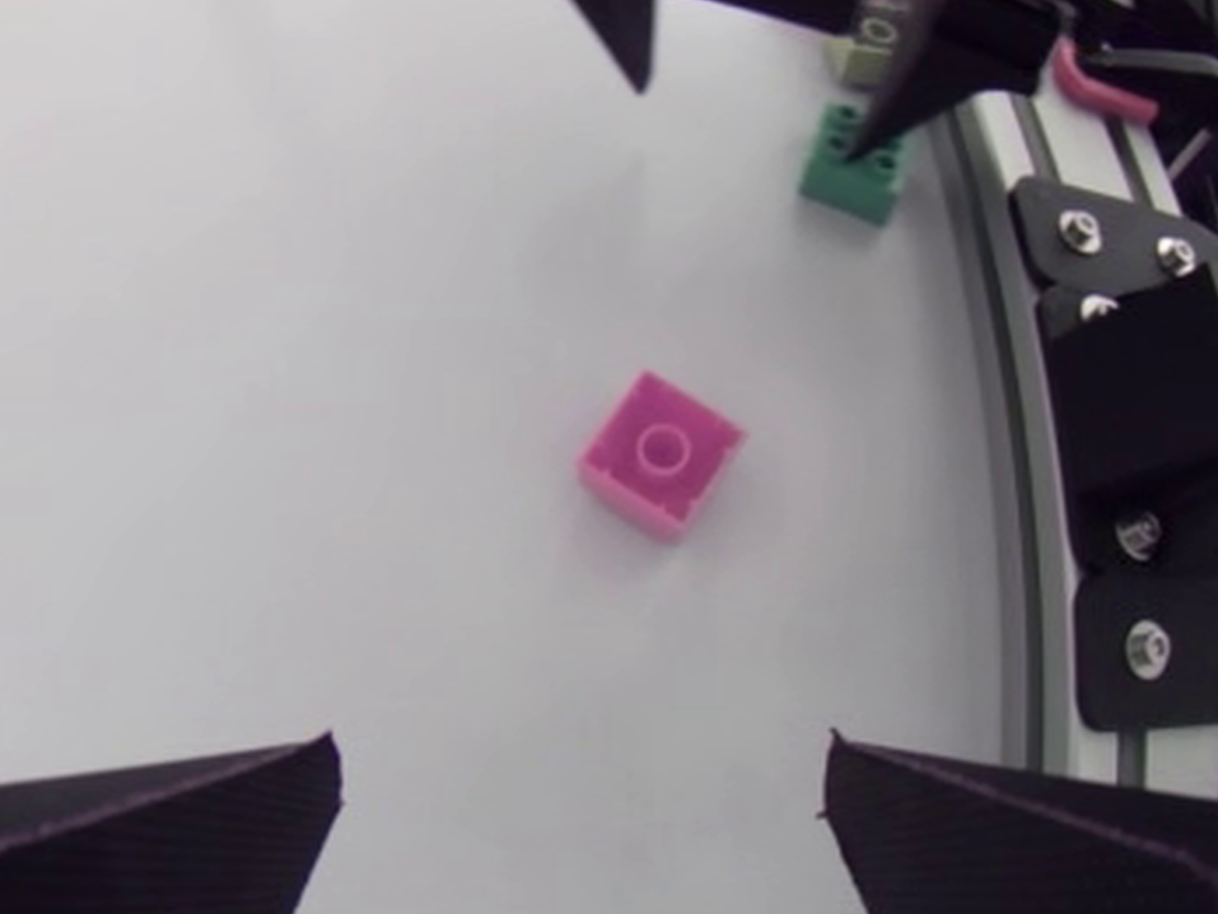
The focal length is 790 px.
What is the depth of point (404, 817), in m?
0.198
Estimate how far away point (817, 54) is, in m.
0.253
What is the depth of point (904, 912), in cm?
8.2
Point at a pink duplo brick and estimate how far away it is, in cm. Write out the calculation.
Location: (663, 449)
Opposite edges: (619, 514), (695, 400)
Size in pixels = sqrt((695 - 619)^2 + (514 - 400)^2) = 137 px
Real size ≈ 3.5 cm
Depth = focal length * real size / size in pixels = 790 * 3.5 / 137 = 20.2 cm
